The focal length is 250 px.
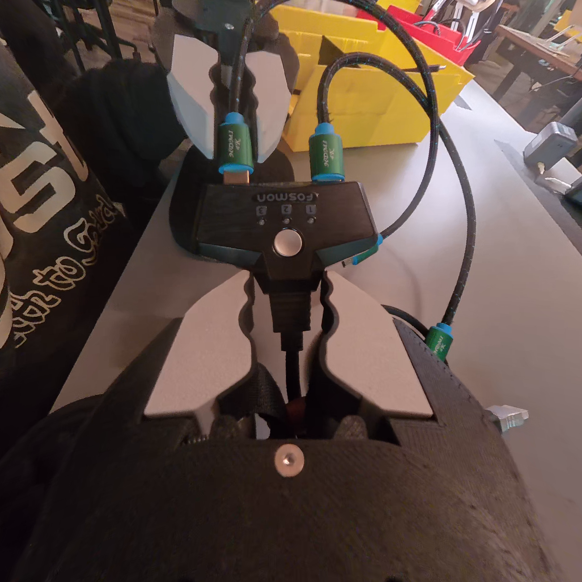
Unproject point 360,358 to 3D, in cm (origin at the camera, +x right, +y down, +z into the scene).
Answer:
(2.2, 2.1, 7.8)

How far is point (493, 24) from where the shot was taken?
9.101 feet

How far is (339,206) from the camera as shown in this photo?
5.27 inches

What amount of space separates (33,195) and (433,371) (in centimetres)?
29.9

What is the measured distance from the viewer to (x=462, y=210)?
363mm

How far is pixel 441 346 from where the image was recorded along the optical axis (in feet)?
0.661

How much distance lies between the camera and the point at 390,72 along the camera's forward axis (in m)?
0.169

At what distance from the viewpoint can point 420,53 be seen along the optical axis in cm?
16.2

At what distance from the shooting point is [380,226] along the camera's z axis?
1.008ft

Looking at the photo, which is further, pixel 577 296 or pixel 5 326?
pixel 577 296

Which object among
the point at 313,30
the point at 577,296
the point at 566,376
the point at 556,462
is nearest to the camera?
the point at 556,462

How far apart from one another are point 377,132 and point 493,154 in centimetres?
29.7

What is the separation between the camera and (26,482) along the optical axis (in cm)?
11.9

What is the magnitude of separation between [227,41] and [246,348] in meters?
0.214

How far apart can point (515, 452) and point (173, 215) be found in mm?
344

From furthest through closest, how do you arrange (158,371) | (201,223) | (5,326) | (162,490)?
(5,326) > (201,223) > (158,371) > (162,490)

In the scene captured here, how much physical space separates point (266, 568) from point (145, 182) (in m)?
0.370

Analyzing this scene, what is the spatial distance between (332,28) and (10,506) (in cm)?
64.4

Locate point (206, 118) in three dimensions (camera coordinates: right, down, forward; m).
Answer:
(-0.046, -0.093, 0.133)

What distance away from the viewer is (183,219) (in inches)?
9.05

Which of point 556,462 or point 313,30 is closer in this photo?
point 556,462

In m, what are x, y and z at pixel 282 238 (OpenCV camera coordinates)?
(-0.004, -0.028, 0.128)
